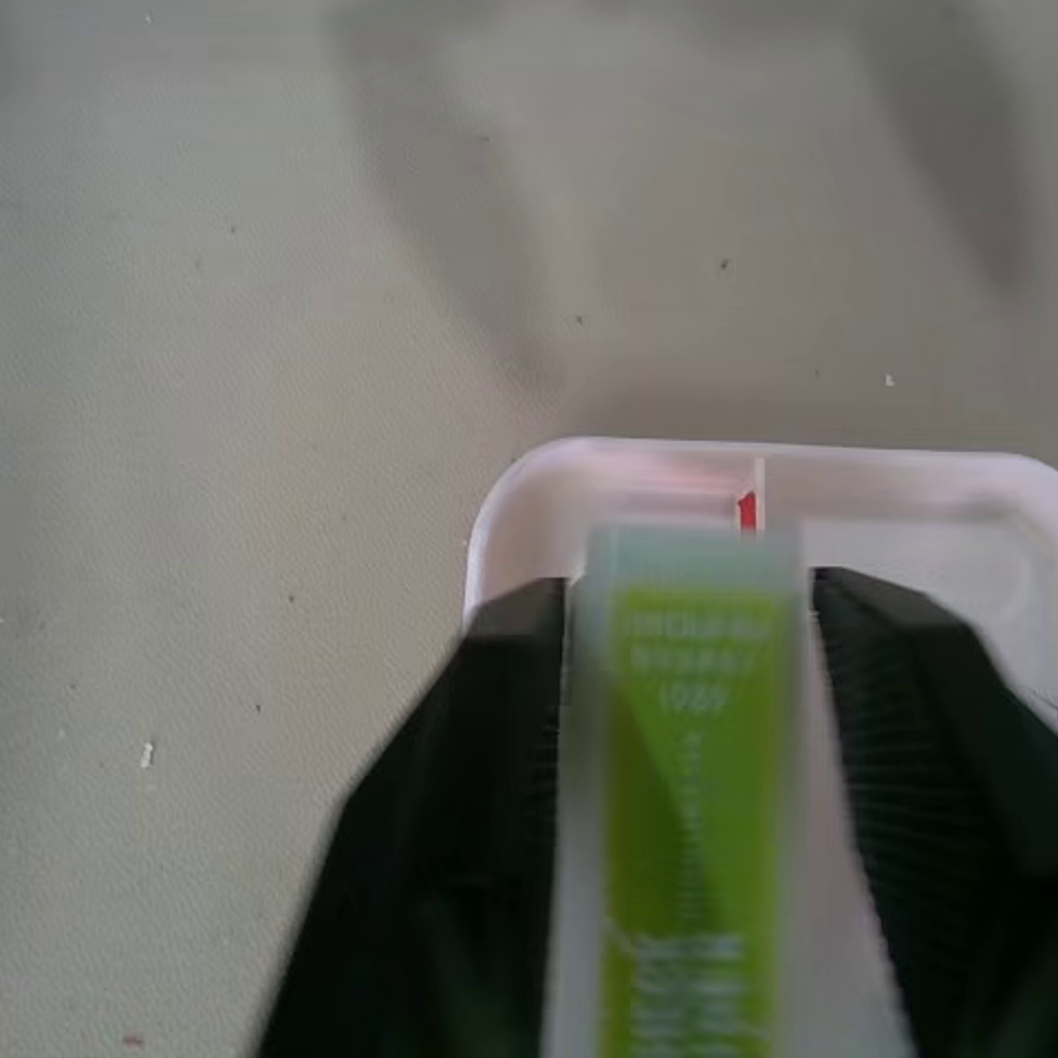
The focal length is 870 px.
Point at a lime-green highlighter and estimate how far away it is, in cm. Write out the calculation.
Pixel: (686, 840)
Opposite edges: (602, 789), (781, 789)
Apparent size = 781 - 602 = 179 px
Actual size ≈ 1.8 cm
Depth = focal length × actual size / apparent size = 870 × 1.8 / 179 = 8.7 cm
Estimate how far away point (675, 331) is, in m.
0.132
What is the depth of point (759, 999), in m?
0.083
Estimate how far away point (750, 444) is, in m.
0.127
